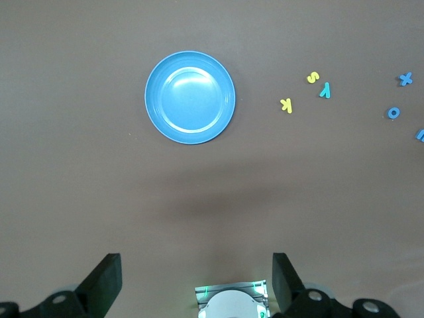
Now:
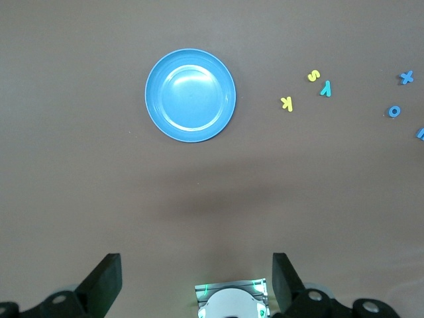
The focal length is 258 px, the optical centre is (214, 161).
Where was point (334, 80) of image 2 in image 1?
[333, 82]
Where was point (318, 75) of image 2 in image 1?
[317, 77]
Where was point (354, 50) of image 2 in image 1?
[353, 51]
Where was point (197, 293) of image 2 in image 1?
[197, 295]
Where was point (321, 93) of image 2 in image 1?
[320, 95]
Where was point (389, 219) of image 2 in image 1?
[389, 220]
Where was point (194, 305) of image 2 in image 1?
[194, 307]
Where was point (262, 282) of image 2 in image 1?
[262, 284]
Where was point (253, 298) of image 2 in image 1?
[253, 300]
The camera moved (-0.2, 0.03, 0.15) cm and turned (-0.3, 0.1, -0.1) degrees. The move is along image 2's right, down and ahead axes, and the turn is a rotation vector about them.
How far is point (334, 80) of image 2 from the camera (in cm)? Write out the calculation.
In image 1: (333, 82)
Lens distortion: small
Corrected for the turn = (333, 82) rotated by (0.3, -0.1, 0.1) degrees = (333, 81)
Shift in x = 333 − 334 = -1 px, too small to triangulate
Depth ≈ 56.4 cm
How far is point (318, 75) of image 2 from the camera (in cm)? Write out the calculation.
In image 1: (317, 77)
Lens distortion: small
Corrected for the turn = (317, 77) rotated by (0.3, -0.1, 0.1) degrees = (317, 76)
Shift in x = 317 − 318 = -1 px, too small to triangulate
Depth ≈ 56.0 cm
